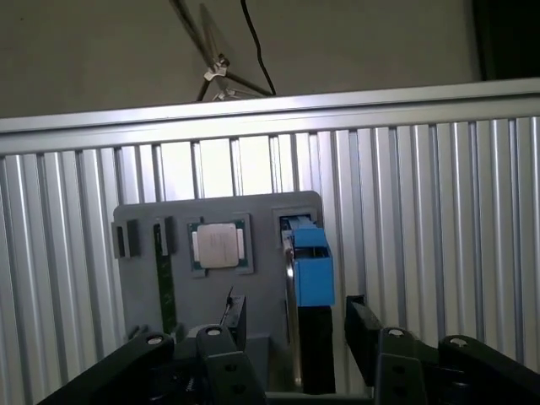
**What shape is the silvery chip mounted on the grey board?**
It is roughly square.

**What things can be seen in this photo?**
There is a grey board holding a square chip, a thin green strip and a blue and black part, along with a ridged metal surface, black gripper fingers, and a stand and a cable in the background.

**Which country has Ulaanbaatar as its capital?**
Ulaanbaatar is the capital of Mongolia.

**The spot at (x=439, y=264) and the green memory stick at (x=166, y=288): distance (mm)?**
approx. 270 millimeters

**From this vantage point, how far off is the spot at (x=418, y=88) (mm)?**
approx. 328 millimeters

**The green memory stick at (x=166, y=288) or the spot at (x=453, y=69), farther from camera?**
the spot at (x=453, y=69)

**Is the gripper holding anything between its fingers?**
No, its black fingers are apart and don't appear to be gripping anything.

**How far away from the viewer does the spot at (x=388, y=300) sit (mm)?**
approx. 336 millimeters

